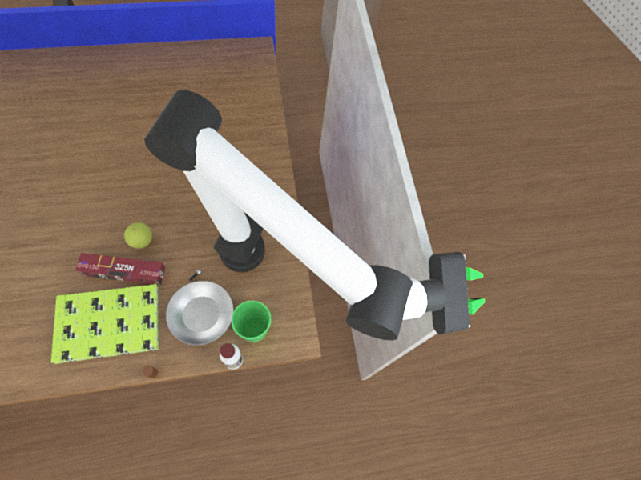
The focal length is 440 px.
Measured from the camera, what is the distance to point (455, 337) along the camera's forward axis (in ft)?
5.91

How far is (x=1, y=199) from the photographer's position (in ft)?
3.72

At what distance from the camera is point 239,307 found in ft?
3.19

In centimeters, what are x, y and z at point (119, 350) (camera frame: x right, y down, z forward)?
(-45.0, 24.7, 99.3)

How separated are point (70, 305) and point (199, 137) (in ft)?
1.99

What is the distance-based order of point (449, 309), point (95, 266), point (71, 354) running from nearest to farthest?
point (449, 309) < point (71, 354) < point (95, 266)

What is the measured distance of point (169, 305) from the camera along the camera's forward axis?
103.9cm

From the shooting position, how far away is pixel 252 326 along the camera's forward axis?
1.05 meters

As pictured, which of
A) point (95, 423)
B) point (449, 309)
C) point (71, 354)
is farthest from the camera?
point (95, 423)

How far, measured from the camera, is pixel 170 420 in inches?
62.93

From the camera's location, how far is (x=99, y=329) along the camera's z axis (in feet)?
3.31

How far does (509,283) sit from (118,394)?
5.350 ft

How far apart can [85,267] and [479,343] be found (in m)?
1.46

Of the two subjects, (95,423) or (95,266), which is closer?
(95,266)

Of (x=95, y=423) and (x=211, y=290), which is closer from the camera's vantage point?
(x=211, y=290)

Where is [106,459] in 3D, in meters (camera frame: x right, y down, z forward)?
(-0.742, 0.761, 1.534)

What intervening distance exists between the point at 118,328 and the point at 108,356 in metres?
0.07

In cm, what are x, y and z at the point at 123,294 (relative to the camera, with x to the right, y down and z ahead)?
(-46.3, 12.7, 104.4)

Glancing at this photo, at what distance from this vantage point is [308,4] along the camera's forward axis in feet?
8.23

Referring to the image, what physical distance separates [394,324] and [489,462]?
127.3 centimetres

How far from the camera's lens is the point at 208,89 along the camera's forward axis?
132.7 cm

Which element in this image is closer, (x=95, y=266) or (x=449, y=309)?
(x=449, y=309)

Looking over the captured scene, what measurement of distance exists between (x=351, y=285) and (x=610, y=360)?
165.2cm
